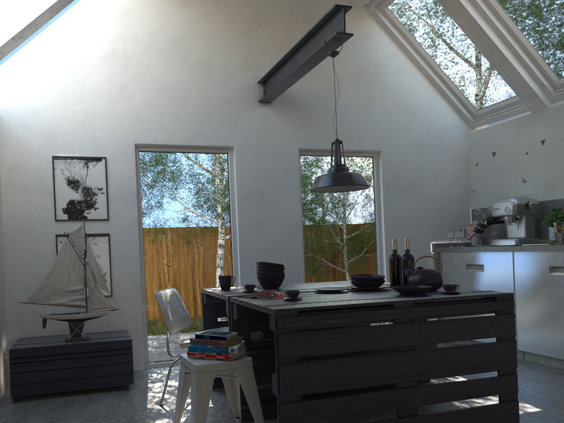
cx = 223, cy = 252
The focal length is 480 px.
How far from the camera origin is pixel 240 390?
3.14 meters

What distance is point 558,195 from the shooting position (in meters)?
4.55

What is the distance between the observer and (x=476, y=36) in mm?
4508

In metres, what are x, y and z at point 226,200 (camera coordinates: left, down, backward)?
(-0.04, -0.53, -4.86)

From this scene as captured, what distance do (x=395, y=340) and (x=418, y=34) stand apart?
399 cm

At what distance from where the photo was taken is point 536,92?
4568 millimetres

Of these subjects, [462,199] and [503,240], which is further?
[462,199]

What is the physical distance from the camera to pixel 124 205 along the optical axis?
449 centimetres

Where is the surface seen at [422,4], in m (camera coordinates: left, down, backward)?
(-2.03, -2.49, -4.83)

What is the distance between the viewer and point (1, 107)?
421 centimetres

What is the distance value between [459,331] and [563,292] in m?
1.96

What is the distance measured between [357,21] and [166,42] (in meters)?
2.12

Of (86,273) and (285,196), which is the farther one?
(285,196)

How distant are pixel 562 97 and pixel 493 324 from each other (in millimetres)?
3052

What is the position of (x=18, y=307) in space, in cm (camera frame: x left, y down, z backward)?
(180, 48, -423)

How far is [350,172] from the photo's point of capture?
3.39 metres

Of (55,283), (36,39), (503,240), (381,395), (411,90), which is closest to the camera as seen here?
(381,395)

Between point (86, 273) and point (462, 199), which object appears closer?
point (86, 273)

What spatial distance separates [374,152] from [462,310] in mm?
2964

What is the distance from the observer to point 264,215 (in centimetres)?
487

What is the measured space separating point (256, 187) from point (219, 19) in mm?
1687

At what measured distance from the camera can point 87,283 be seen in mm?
3953

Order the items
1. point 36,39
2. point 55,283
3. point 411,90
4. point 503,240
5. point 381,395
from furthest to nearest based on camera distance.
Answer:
point 411,90 > point 503,240 > point 36,39 > point 55,283 > point 381,395
